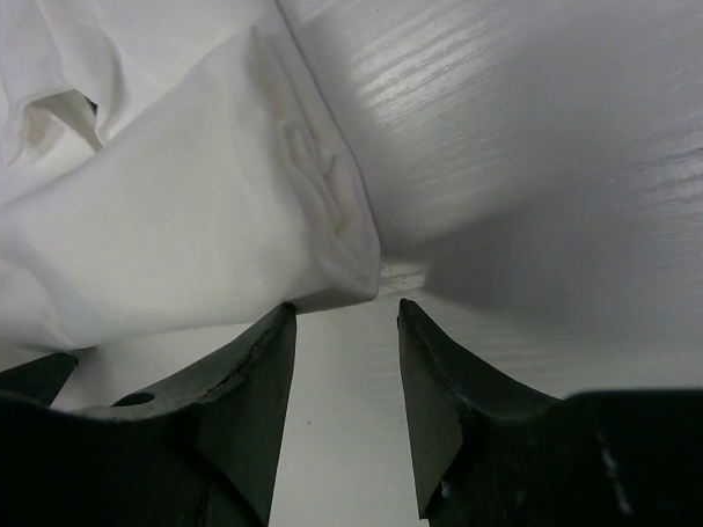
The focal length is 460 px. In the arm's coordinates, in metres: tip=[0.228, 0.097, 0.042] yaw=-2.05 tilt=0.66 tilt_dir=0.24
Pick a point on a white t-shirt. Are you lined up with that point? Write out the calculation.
White t-shirt: at (163, 204)
Spot straight below the gripper: (347, 311)
Offset right in the image ~ -0.063 m
Offset up in the image ~ 0.032 m
Image right, in the arm's axes = (cos(yaw), sin(yaw)) = (cos(-2.05), sin(-2.05)) = (-0.461, -0.887)
Image up, in the arm's axes = (-sin(yaw), cos(yaw)) = (0.887, -0.461)
Move = offset right * image right + offset up * image up = -0.063 * (-0.461, -0.887) + 0.032 * (0.887, -0.461) = (0.057, 0.041) m
Goal = tip + move = (0.228, 0.097) + (0.057, 0.041) = (0.285, 0.138) m
Distance to move = sqrt(0.057**2 + 0.041**2) = 0.070 m
Lined up (within 0.02 m)? 0.070 >= 0.02, so no
